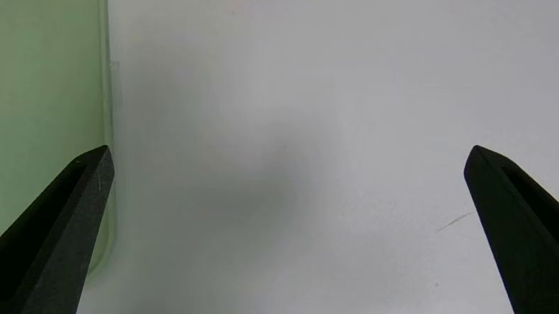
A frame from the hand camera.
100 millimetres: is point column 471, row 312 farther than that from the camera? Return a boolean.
true
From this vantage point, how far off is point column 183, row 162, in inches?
11 inches
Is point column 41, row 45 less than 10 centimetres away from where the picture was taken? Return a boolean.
false
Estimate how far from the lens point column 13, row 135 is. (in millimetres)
282 millimetres
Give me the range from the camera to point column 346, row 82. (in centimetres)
29 centimetres
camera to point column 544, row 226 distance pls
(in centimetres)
9 centimetres
